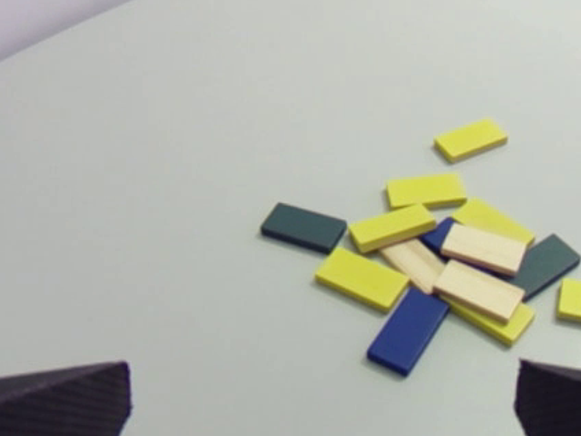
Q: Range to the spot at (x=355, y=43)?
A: 47.3 centimeters
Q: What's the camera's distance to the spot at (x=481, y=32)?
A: 46.5 centimeters
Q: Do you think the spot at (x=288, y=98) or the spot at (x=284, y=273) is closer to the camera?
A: the spot at (x=284, y=273)
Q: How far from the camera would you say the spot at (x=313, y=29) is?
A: 49.7 centimeters
